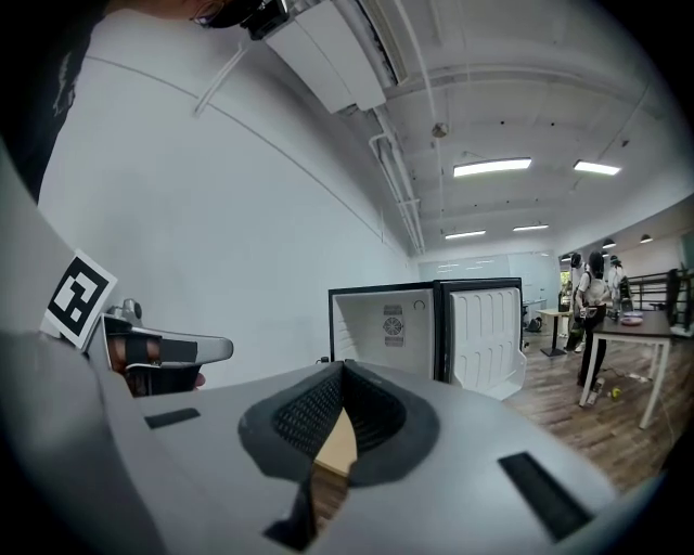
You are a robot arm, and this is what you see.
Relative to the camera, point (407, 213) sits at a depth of 8.9 feet.
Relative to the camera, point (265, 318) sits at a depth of 2.3 feet.
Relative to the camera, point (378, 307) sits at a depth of 2.4 feet.
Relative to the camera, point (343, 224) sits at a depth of 4.7 feet.
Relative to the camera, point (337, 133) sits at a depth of 4.9 feet.
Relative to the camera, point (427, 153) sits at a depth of 7.1 feet.
